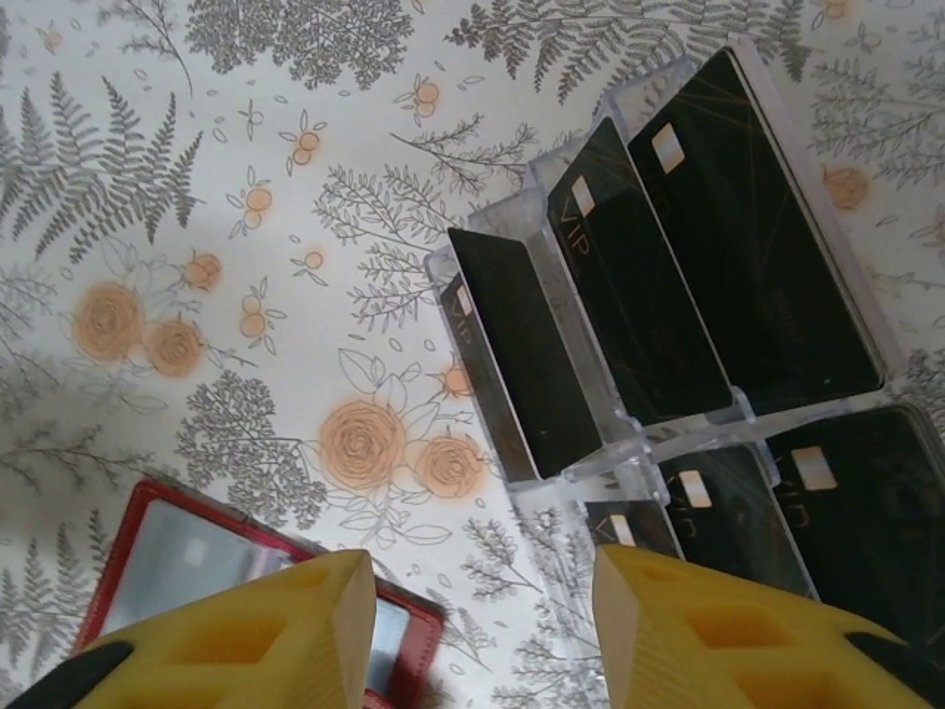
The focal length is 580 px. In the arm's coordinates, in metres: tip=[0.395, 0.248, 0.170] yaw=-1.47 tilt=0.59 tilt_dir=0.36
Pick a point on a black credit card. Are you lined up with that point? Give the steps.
Black credit card: pixel (665, 365)
Going straight down, the gripper lands at: (541, 484)
Offset right in the picture ≈ 0.041 m
Offset up in the picture ≈ 0.040 m
Picture right, in the arm's axes = (cos(yaw), sin(yaw)) = (cos(-1.47), sin(-1.47)) = (0.101, -0.995)
Picture up, in the arm's axes = (-sin(yaw), cos(yaw)) = (0.995, 0.101)
Move = offset right × picture right + offset up × picture up = 0.041 × (0.101, -0.995) + 0.040 × (0.995, 0.101) = (0.044, -0.037) m
Goal = tip + move = (0.395, 0.248) + (0.044, -0.037) = (0.439, 0.211) m
Length of the move = √(0.044² + (-0.037)²) = 0.057 m
Lined up (within 0.02 m)? 0.057 ≥ 0.02, so no
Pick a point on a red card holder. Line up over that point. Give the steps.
Red card holder: pixel (424, 627)
Going straight down, the gripper lands at: (541, 484)
Offset right in the picture ≈ -0.051 m
Offset up in the picture ≈ -0.060 m
Picture right, in the arm's axes = (cos(yaw), sin(yaw)) = (cos(-1.47), sin(-1.47)) = (0.101, -0.995)
Picture up, in the arm's axes = (-sin(yaw), cos(yaw)) = (0.995, 0.101)
Move = offset right × picture right + offset up × picture up = -0.051 × (0.101, -0.995) + (-0.060) × (0.995, 0.101) = (-0.065, 0.045) m
Goal = tip + move = (0.395, 0.248) + (-0.065, 0.045) = (0.330, 0.293) m
Length of the move = √((-0.065)² + 0.045²) = 0.079 m
Already lined up (within 0.02 m)? 0.079 ≥ 0.02, so no
